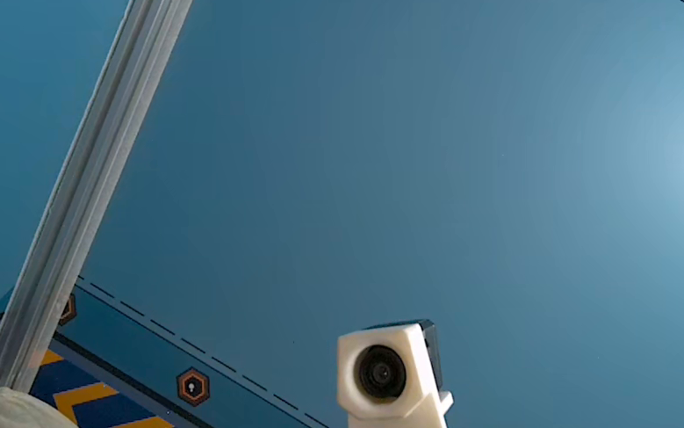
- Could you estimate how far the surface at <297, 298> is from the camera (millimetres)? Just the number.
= 713
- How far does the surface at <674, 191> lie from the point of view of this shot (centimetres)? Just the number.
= 62.1
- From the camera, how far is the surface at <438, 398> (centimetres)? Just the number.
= 22.4
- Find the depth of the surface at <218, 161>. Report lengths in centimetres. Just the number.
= 72.7
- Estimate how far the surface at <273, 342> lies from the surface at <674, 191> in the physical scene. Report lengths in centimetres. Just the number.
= 49.0
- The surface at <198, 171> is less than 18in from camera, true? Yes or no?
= no
